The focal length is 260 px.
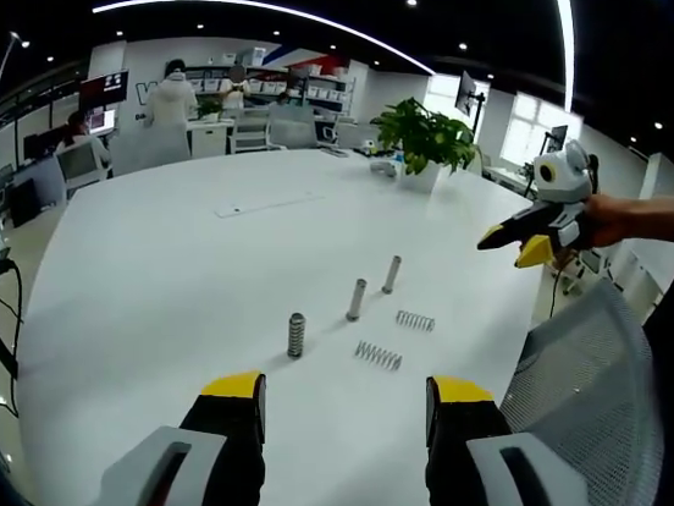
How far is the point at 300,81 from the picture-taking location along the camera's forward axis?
364.8cm

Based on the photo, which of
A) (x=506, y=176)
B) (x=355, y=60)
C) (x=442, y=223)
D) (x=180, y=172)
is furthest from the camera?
(x=355, y=60)

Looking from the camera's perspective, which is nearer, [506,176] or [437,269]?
[437,269]

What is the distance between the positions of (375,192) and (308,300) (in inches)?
21.29

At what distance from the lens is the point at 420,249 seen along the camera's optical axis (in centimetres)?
50.8

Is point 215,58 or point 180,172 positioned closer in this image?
point 180,172

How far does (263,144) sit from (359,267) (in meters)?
2.914

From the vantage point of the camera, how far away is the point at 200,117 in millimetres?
2930

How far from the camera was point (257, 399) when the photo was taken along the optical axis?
0.259 feet

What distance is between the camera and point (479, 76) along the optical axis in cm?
418.1

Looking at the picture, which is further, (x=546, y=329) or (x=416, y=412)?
(x=546, y=329)

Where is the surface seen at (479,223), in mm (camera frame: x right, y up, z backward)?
(452, 98, -730)

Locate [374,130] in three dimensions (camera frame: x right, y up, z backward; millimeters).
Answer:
(234, 803, -1539)

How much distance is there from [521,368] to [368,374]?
0.848ft

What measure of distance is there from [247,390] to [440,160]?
92.0cm

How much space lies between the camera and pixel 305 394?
0.221 m

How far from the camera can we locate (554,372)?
229mm

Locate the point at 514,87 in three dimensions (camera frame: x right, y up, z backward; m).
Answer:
(3.746, 3.635, -3.703)

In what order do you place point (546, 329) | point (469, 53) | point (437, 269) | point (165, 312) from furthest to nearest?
point (469, 53) > point (437, 269) > point (546, 329) > point (165, 312)

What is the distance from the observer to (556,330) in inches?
10.98

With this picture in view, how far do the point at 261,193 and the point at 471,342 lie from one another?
0.585 metres

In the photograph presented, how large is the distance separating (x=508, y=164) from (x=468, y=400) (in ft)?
19.658

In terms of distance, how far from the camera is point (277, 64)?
4732mm
